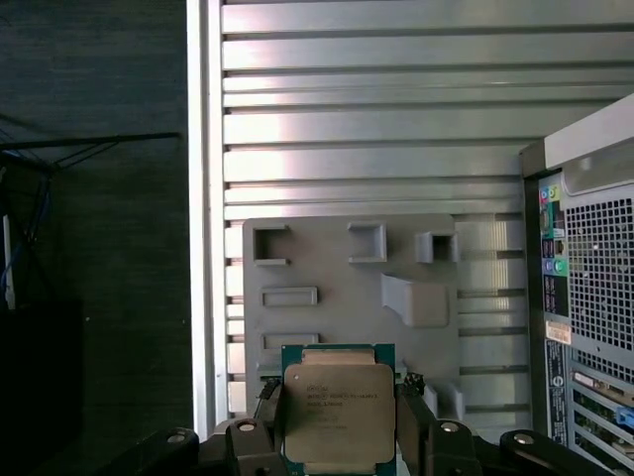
[request] Note to self: check how much farther the point at 614,446 is from the camera than the point at 359,357. [inches] Reply in plain English.
[reply] 6.4 inches farther.
[request] how far apart the point at 614,446 and the point at 416,398
[inches] Reply in plain English.
[reply] It's about 11.8 inches.
[request] Which is nearer in depth, the point at 416,398 or the point at 512,59? Reply in plain English.
[reply] The point at 416,398, it seems.
[request] I need the depth offset of the point at 186,411 relative to the point at 460,418, please. [inches] Reply in plain English.
[reply] I'd say 33.8 inches.
[request] How far from the camera would you say the point at 126,80 is, in inches? Reply in plain English.
[reply] It's roughly 49.5 inches from the lens.
